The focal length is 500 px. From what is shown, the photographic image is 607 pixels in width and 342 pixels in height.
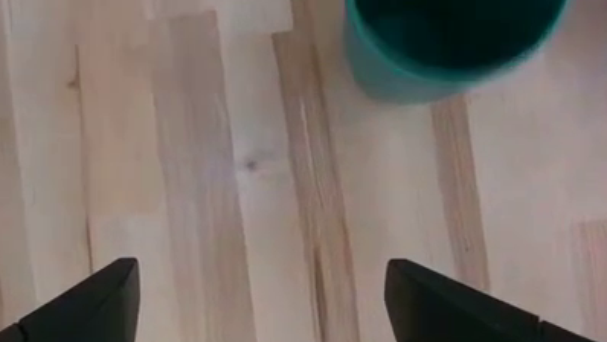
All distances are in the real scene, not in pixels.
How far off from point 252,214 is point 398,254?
85 millimetres

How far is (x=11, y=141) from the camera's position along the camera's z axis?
0.286m

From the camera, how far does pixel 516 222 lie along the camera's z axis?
0.289 metres

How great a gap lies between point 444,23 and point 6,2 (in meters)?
0.262

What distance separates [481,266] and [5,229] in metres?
0.281

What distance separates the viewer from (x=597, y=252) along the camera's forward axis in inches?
11.37

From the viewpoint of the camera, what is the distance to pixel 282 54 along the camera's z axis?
0.958ft

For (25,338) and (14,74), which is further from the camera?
(14,74)

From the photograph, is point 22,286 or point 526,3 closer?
point 526,3

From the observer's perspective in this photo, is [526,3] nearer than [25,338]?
No

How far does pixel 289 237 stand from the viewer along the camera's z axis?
28.6cm

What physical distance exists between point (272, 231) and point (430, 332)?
0.650 feet

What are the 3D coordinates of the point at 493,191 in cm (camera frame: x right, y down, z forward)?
(10.2, 1.2, 29.0)

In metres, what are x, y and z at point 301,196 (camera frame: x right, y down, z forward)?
(-0.002, 0.015, 0.288)

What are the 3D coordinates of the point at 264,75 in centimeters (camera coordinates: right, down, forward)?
(-2.3, -5.5, 29.1)

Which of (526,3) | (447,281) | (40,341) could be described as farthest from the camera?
(526,3)

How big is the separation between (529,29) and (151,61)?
0.641ft

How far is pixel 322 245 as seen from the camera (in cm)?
28.6

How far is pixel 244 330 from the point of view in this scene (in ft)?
0.928

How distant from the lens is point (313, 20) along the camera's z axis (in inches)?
11.54

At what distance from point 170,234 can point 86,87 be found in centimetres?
10.3

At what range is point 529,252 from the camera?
0.946 ft

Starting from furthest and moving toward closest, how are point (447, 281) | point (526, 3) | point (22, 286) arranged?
point (22, 286), point (526, 3), point (447, 281)
